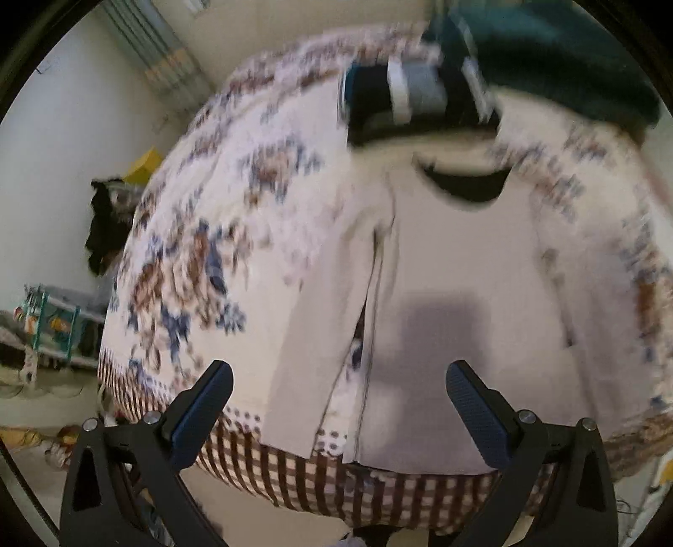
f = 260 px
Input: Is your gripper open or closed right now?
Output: Your gripper is open.
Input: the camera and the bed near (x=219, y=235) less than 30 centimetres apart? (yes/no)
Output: No
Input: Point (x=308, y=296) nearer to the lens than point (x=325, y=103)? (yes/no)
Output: Yes
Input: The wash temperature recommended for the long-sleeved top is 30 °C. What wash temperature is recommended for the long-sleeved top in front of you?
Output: 30 °C
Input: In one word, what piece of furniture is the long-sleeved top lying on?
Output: Bed
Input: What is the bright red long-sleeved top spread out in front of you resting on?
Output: The top is pale grey or beige, not red; it's on a flowered cover.
